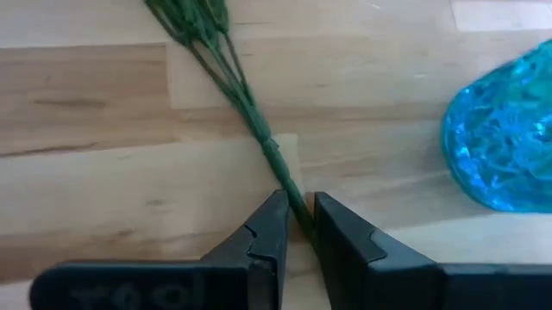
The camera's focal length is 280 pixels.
sensor-to-purple spray seen at column 259, row 129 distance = 11.0 cm
up/down move to align with the purple spray seen at column 259, row 129 (tool frame) = 2.8 cm up
the purple spray seen at column 259, row 129 sideways correction = 1.8 cm left
